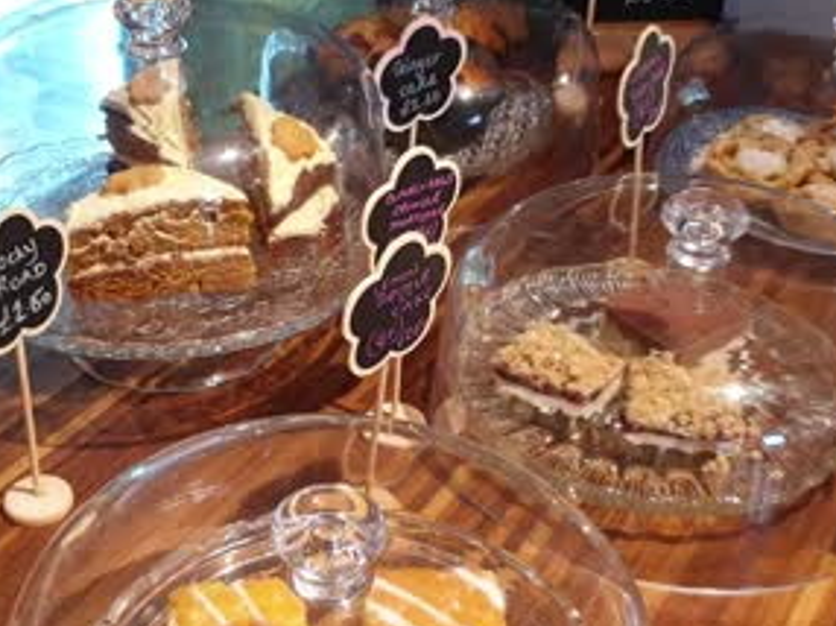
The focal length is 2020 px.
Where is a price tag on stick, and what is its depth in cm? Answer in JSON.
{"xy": [7, 326], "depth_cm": 103.4}
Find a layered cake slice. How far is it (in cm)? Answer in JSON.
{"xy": [159, 238], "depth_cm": 123.9}
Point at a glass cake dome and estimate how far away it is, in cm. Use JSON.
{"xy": [700, 375], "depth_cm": 111.7}
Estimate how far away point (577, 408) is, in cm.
110.4
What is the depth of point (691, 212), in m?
1.181
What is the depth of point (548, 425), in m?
1.110
